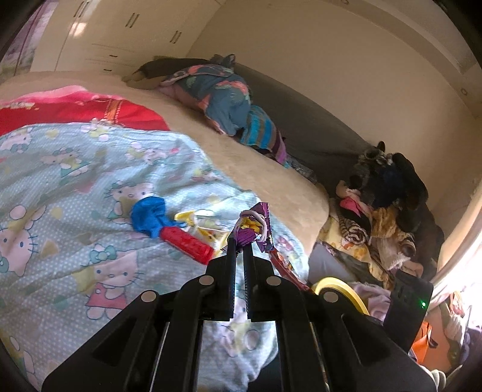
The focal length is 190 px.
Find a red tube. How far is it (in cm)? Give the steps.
Location: (186, 243)
Edge pixels: (182, 252), (192, 235)
Size in pixels = sqrt((192 - 182)**2 + (252 - 235)**2) = 20 px
Actual size ~ 3.2 cm
Distance from the camera = focal length * actual size / size in pixels = 190 * 3.2 / 20 = 30.4 cm
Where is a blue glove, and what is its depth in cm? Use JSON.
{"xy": [149, 216], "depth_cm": 25.0}
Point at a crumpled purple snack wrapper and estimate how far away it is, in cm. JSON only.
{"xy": [249, 232], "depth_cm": 12.6}
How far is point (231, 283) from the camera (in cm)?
7.9
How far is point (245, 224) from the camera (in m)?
0.135
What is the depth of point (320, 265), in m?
1.017
